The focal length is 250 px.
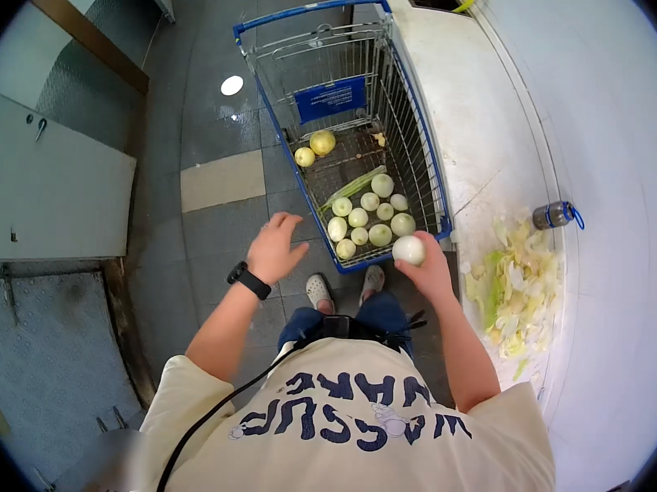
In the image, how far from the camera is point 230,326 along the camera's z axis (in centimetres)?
33.9

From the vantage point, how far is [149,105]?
58.13 inches

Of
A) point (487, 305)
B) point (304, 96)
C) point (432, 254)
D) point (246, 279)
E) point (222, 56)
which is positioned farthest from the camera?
point (222, 56)

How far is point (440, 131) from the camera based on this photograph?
63.5 cm

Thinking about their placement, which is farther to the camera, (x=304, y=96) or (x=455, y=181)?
(x=304, y=96)

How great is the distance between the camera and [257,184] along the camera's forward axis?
1404 mm

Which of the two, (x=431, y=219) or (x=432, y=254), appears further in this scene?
(x=431, y=219)

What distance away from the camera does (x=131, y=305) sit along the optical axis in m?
1.371

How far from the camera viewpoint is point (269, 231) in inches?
16.96

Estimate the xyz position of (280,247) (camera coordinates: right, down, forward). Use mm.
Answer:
(-79, 3, 412)

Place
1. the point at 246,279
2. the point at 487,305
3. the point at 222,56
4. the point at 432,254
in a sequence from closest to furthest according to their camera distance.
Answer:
the point at 246,279
the point at 432,254
the point at 487,305
the point at 222,56

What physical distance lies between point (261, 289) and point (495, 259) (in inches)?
24.99

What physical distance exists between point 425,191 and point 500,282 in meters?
0.381

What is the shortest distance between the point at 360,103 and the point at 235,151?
3.037 ft

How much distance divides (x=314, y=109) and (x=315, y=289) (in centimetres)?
90.0

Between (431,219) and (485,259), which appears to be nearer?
(485,259)

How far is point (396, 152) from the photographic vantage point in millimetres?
897

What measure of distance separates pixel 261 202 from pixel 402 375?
129.2 centimetres

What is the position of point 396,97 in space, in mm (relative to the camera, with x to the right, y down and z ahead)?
(233, -508, 738)

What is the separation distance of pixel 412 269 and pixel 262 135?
134.5 cm

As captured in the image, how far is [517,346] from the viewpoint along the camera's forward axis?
59.9cm

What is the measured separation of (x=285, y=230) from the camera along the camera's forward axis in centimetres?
43.2

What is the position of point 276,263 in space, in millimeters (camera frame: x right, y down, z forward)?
(-83, 28, 402)
